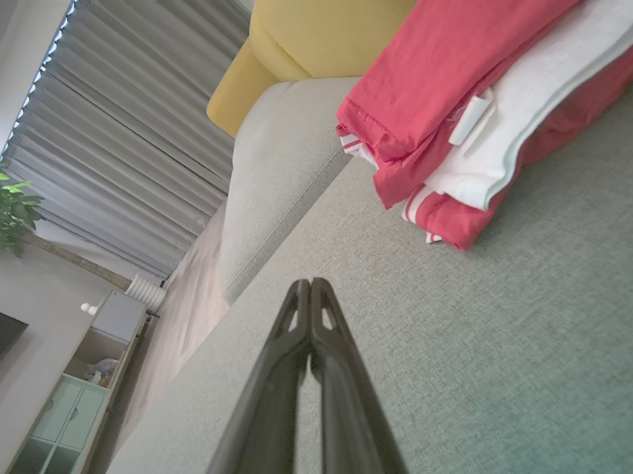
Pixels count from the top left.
As far as I can tell, pixel <310, 313> is 9 cm from the camera.
In this image, the depth of the folded red-and-white fabric garment at pixel <438, 73> is roughly 20 cm.
The distance separating the folded red-and-white fabric garment at pixel <438, 73> and the small white tag at pixel <471, 120> is roughly 4 cm.
The range from the camera to the small white tag at pixel <471, 120> is 18 cm.
The camera is separated from pixel <599, 326> by 11 cm.
Pixel <358, 171> sits 35 cm from the camera.
